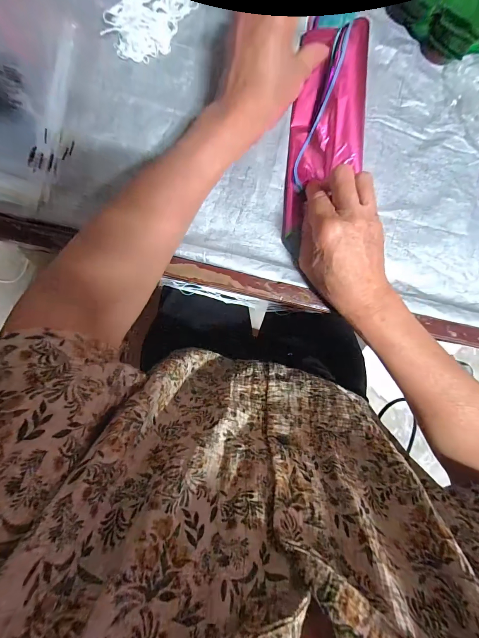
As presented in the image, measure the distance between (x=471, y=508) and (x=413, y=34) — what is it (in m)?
0.481

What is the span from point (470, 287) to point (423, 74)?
0.803ft

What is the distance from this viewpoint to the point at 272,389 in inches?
13.27

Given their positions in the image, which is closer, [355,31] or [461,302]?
[355,31]

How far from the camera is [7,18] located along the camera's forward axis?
0.290 meters

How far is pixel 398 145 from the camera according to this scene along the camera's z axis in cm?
33.2

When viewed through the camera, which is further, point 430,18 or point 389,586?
point 430,18

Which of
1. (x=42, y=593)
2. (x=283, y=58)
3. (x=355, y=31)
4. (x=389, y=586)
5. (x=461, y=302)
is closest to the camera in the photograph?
(x=42, y=593)

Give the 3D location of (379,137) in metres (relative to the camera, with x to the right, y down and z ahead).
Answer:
(0.156, -0.204, 0.329)

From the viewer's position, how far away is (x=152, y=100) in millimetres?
308

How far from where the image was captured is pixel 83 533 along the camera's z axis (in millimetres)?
152

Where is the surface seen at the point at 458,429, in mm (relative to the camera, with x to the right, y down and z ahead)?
(203, 103, 273)

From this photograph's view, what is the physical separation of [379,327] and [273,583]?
0.712 feet

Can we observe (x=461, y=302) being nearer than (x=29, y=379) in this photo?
No

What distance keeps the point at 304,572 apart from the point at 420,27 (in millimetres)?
508

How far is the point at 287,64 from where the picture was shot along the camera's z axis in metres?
0.256

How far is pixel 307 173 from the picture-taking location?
1.052 ft

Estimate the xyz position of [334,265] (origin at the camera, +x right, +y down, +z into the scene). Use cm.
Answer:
(8.9, -5.0, 27.4)

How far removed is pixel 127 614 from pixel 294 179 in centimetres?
35.9

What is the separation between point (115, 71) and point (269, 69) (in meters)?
0.170

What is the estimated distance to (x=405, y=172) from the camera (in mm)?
334

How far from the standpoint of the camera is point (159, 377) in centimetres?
26.3

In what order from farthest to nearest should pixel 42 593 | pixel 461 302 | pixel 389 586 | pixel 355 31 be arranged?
pixel 461 302 → pixel 355 31 → pixel 389 586 → pixel 42 593
